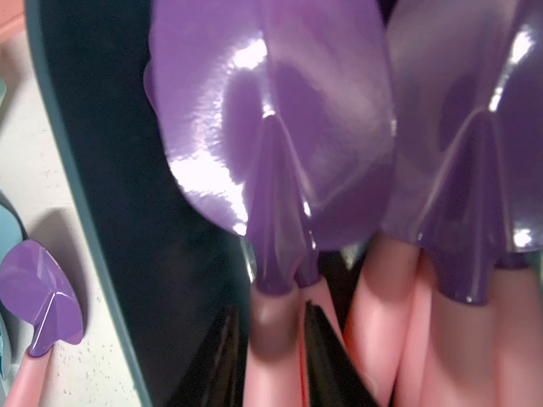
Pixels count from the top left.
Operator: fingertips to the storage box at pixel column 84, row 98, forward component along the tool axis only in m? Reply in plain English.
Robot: Along the tool axis, the storage box at pixel column 84, row 98 sits beyond the tool tip by 0.018 m.
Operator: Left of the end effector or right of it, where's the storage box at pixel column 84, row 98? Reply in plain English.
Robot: In the photo, the storage box at pixel column 84, row 98 is found to the left of the gripper.
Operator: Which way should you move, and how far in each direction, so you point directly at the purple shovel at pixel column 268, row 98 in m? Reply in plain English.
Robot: Pointing the fingers straight at the purple shovel at pixel column 268, row 98 calls for a shift of 0.000 m to the left and 0.071 m up.
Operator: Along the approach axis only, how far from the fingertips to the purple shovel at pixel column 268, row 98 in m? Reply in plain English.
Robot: The fingertips would draw level with the purple shovel at pixel column 268, row 98 after a forward move of 0.010 m.
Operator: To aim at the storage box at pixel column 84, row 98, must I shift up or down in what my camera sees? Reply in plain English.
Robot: To point straight at the storage box at pixel column 84, row 98, the robot's hand shifts in its camera picture up.
